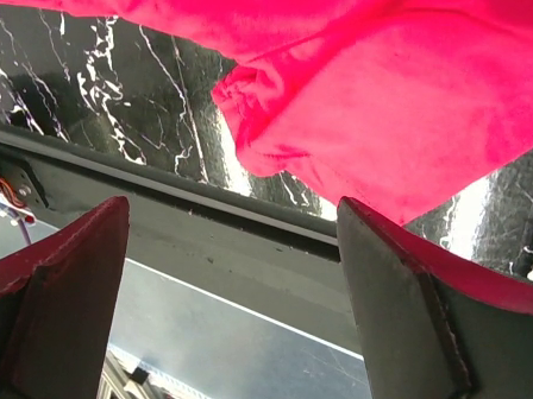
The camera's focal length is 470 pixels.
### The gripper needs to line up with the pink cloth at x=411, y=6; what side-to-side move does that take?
Around 2.9 inches right.

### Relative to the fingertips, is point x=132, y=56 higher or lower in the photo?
Point x=132, y=56 is higher in the photo.

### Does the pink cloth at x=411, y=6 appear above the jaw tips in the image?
Yes.

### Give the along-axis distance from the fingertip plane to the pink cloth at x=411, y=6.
I'd say 3.2 inches.

